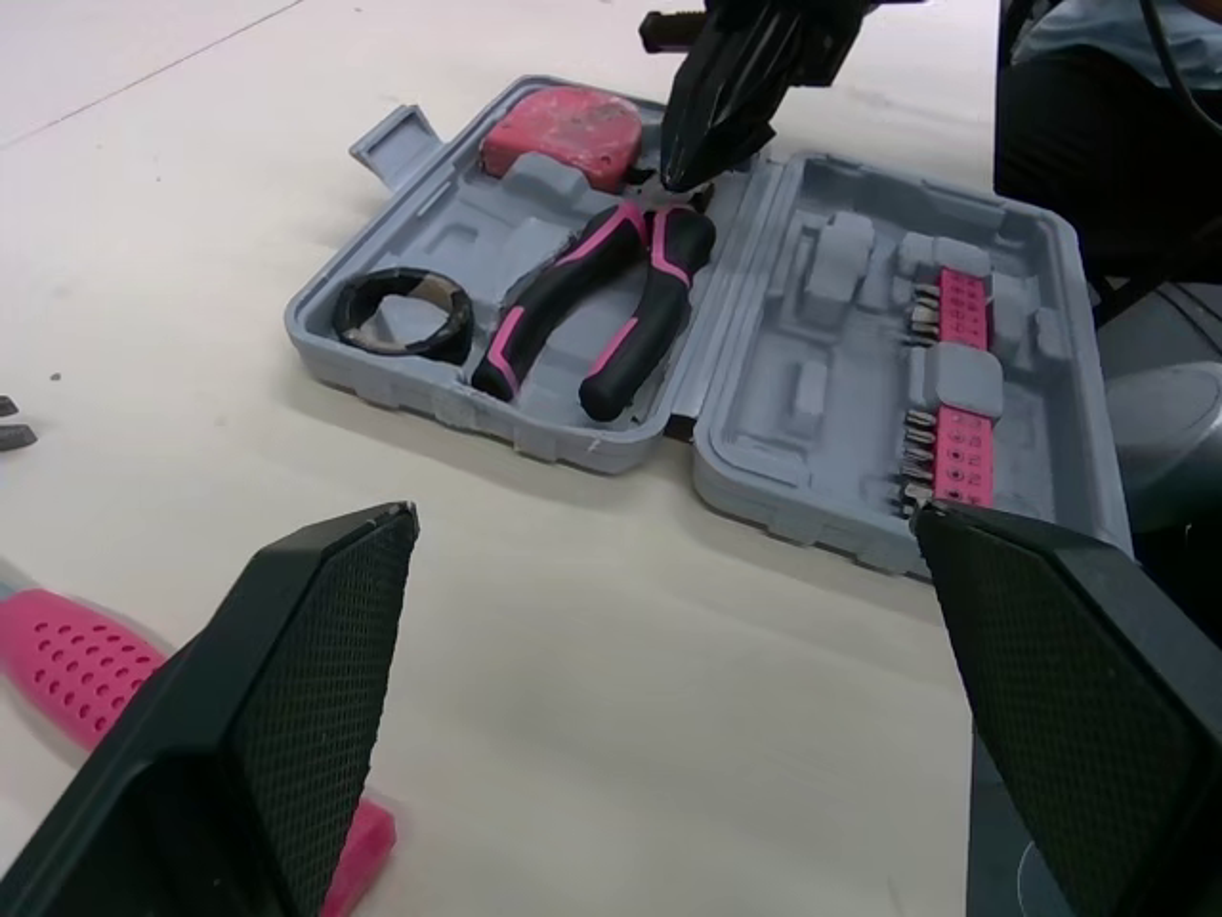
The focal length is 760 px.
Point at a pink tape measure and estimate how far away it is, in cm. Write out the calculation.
Pixel: (552, 128)
Endpoints: (495, 125), (640, 145)
Size in the image = √((640 - 495)² + (145 - 125)²) = 146 px
True size ≈ 6.2 cm
Distance from the camera = focal length × true size / size in the image = 760 × 6.2 / 146 = 32.3 cm
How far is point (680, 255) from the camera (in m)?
0.25
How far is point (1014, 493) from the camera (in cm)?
22.2
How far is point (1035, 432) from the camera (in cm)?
24.0
